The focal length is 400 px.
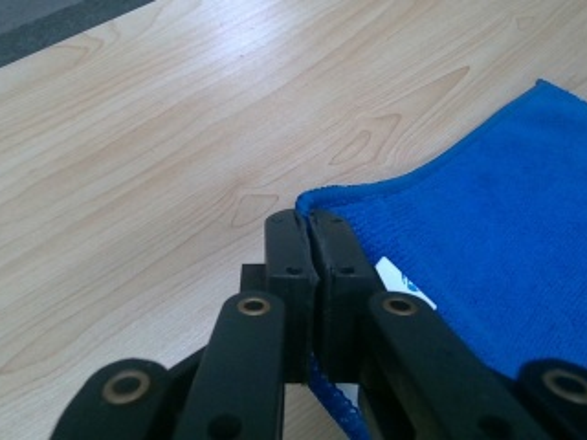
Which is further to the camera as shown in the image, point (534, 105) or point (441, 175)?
point (534, 105)

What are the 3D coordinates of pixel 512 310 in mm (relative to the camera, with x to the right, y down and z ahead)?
(106, 44, 201)

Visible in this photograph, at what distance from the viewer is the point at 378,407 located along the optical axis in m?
0.071

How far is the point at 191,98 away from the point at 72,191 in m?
0.093

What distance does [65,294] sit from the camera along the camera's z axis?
0.185 meters

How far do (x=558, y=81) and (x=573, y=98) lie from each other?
0.065ft

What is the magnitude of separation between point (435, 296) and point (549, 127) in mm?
143

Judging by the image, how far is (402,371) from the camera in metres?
0.059

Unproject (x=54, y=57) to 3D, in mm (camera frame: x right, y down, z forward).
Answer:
(-161, -109, 255)

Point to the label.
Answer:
(397,275)

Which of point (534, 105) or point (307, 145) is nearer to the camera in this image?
point (307, 145)

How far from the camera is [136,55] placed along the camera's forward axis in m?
0.262

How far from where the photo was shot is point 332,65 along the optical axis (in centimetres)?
27.3

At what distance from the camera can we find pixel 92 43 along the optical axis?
0.264 metres

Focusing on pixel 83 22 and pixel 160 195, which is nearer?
pixel 160 195

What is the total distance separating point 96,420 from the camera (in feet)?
0.163

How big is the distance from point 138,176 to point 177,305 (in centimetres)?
7.9

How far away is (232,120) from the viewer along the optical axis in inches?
9.59
